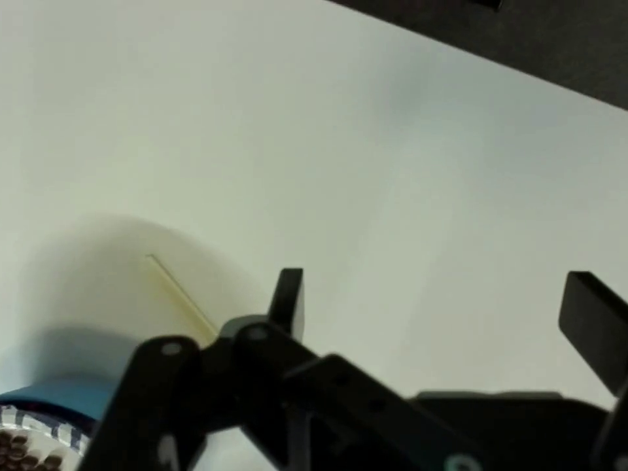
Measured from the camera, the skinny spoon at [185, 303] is 364 millimetres away.
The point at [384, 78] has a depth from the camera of 304 millimetres.
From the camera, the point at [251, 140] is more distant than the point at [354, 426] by 243 millimetres.
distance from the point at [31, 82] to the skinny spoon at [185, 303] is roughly 180 millimetres
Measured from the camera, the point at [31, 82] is 325 millimetres away.
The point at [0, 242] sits 363 millimetres from the camera.
